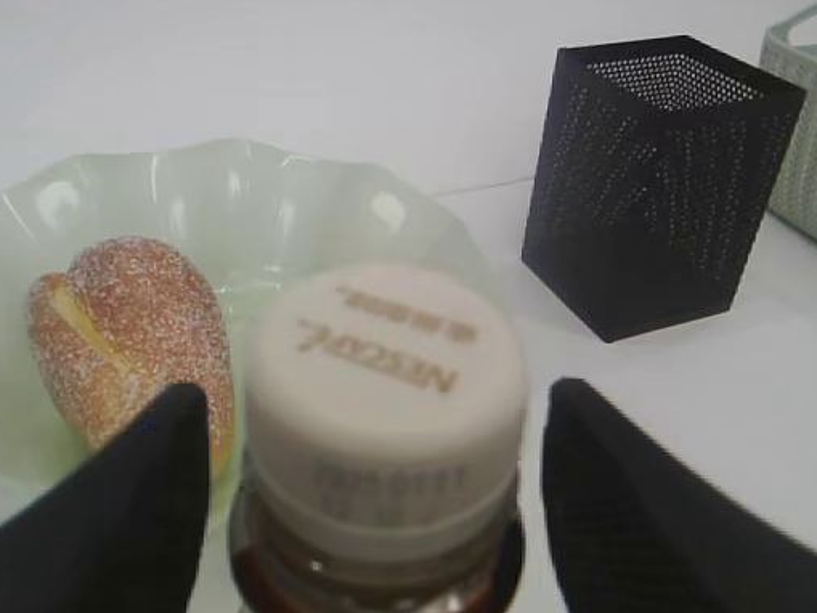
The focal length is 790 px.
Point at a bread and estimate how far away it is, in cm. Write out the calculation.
Location: (127, 337)
Edge pixels: (43, 378), (229, 355)
Size in pixels = √((229 - 43)² + (378 - 355)²) = 187 px
Actual size ≈ 5.9 cm
Distance = focal length · actual size / size in pixels = 790 · 5.9 / 187 = 24.9 cm
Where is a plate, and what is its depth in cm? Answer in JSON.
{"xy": [247, 206], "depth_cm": 36.6}
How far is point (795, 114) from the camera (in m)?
0.317
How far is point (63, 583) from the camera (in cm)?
6.9
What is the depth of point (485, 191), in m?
0.453
